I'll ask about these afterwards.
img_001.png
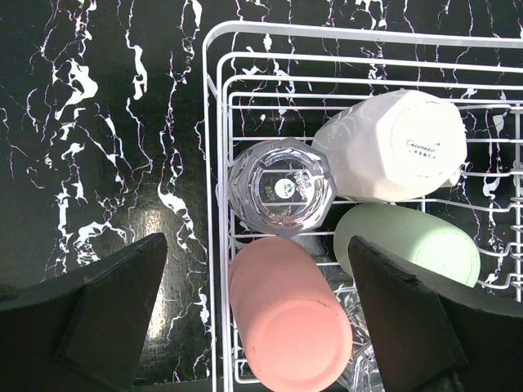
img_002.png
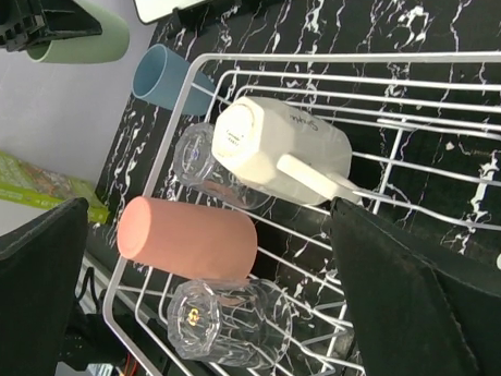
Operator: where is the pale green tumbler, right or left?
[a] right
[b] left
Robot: [b]
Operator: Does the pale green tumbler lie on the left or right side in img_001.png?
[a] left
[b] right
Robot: [b]
